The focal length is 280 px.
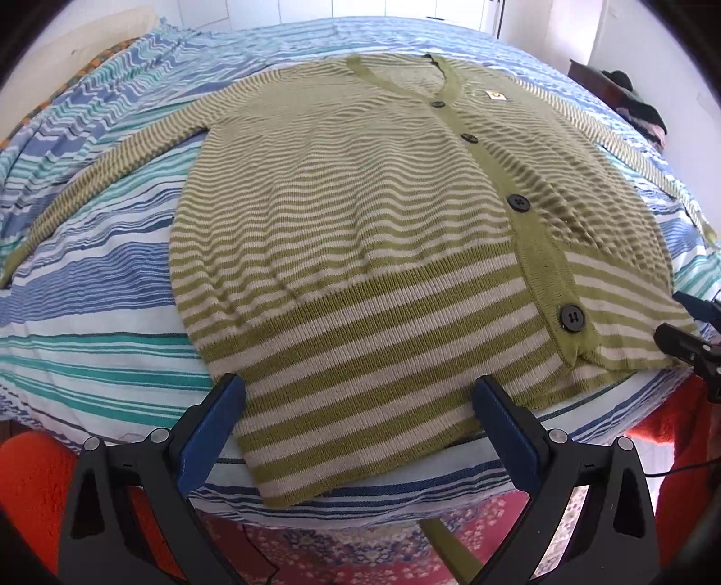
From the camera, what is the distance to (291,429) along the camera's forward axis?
9.6 centimetres

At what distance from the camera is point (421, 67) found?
1.062ft

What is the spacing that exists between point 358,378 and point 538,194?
0.163 m

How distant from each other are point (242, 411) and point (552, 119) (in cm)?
44.8

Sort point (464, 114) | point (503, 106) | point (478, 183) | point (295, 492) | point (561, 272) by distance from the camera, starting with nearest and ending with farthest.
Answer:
point (295, 492) → point (561, 272) → point (478, 183) → point (464, 114) → point (503, 106)

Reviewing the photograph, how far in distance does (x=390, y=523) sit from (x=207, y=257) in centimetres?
16.2

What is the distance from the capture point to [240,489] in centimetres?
9.3

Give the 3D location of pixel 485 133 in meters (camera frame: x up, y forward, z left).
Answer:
(0.150, 0.203, -0.118)

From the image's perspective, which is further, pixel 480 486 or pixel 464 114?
pixel 464 114

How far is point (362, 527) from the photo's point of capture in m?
0.099

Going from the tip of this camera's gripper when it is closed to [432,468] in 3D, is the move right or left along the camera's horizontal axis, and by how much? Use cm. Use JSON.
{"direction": "right", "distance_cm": 3.0}

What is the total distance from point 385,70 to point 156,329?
1.413ft

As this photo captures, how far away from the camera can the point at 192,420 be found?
6.9cm

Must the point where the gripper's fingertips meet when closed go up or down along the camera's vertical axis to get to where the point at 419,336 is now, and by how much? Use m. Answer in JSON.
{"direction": "up", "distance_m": 0.019}

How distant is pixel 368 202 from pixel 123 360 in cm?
15.9

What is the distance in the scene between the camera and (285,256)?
12.7 centimetres

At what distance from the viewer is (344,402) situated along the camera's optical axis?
0.099 meters

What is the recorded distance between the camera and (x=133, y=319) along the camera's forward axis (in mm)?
118

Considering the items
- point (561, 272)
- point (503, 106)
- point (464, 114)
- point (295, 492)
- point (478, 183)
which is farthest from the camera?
point (503, 106)

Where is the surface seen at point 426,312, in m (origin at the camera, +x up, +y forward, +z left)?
(-0.006, 0.114, -0.029)

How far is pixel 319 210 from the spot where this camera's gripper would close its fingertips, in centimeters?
8.6

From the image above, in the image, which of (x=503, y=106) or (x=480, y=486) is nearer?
(x=480, y=486)

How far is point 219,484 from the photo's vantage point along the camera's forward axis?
9.3 centimetres

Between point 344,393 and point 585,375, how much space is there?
109 mm

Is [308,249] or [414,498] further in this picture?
[308,249]

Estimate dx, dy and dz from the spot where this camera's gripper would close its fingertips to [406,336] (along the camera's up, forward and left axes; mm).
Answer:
(19, -21, -20)

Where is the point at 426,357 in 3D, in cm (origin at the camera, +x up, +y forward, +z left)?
(-2.3, 10.5, -2.7)
